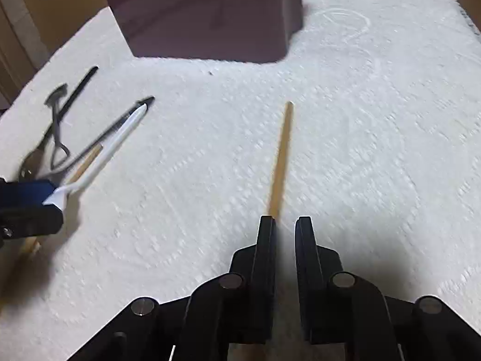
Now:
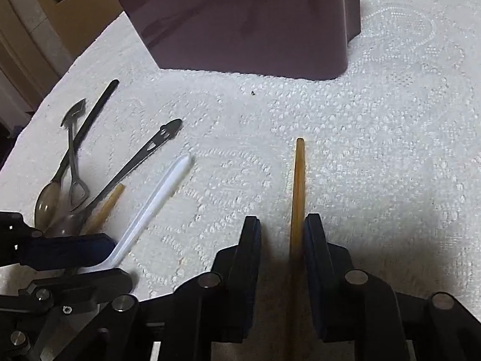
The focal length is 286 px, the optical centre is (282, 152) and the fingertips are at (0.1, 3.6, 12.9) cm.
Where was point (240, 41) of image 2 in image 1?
[205, 34]
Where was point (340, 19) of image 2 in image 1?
[281, 17]
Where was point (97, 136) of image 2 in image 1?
[78, 110]
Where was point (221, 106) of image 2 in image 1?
[184, 84]
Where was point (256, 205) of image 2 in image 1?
[207, 151]
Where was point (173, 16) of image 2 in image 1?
[149, 12]
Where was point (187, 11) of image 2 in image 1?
[162, 8]
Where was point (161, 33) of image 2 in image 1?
[138, 25]
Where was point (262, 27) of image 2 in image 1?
[224, 23]
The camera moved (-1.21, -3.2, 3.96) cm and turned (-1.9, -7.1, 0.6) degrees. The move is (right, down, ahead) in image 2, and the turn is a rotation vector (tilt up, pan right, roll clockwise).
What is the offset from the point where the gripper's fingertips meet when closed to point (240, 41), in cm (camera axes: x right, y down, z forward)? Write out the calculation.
In image 1: (205, 34)
Lens distortion: too large to triangulate
Estimated depth ~ 17.6 cm
Right of the camera ~ -2.8 cm
Down from the camera ~ -7.3 cm
From the fingertips = (right, down, depth) - fingertips = (-2.8, -7.3, 17.6) - (0.1, 3.6, 12.9) = (-2.9, -10.9, 4.7) cm
Is that point where the fingertips would close? no
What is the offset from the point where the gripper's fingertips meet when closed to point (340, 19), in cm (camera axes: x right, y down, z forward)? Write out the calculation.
In image 1: (281, 17)
Lens distortion: too large to triangulate
Estimated depth ~ 14.8 cm
Right of the camera ~ 3.3 cm
Down from the camera ~ -7.6 cm
From the fingertips = (right, down, depth) - fingertips = (3.3, -7.6, 14.8) - (0.1, 3.6, 12.9) = (3.2, -11.2, 1.9) cm
Is that point where the fingertips would close? no
